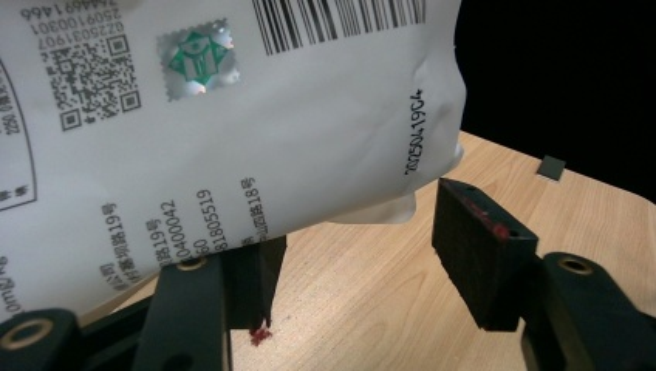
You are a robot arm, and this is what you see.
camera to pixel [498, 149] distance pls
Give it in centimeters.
approximately 36 centimeters

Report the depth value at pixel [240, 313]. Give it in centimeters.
approximately 7 centimeters

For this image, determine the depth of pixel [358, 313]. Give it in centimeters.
approximately 19 centimeters

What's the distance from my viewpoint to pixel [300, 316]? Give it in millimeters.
approximately 187 millimeters

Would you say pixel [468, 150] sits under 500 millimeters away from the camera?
yep

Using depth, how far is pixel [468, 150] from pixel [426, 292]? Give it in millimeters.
approximately 201 millimeters

